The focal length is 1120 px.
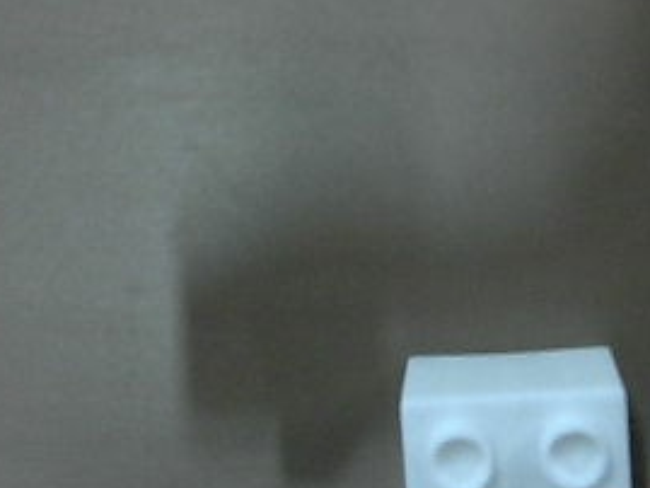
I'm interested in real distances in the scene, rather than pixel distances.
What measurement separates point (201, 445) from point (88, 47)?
67 mm

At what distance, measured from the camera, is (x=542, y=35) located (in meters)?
0.17

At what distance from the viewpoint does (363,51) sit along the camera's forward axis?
0.17 metres

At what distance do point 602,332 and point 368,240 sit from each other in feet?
0.13

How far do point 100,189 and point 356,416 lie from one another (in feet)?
0.18

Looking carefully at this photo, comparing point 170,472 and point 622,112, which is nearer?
point 622,112

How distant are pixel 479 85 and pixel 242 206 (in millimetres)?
42

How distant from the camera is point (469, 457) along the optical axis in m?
0.17

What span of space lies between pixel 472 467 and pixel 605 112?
5.7 centimetres

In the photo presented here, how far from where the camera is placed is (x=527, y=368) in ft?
0.56

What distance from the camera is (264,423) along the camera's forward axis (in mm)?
189

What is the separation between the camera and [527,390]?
6.45 inches

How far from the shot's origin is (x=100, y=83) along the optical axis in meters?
0.18

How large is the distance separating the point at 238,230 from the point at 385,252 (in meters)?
0.02

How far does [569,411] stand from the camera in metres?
0.16

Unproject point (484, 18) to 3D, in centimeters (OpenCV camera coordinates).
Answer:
(2.4, -3.5, 16.9)

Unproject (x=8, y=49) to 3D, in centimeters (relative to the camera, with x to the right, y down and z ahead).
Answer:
(-4.9, -3.1, 18.2)

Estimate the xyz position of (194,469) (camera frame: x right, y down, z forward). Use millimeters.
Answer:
(-21, 37, 193)

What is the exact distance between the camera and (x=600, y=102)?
169 mm
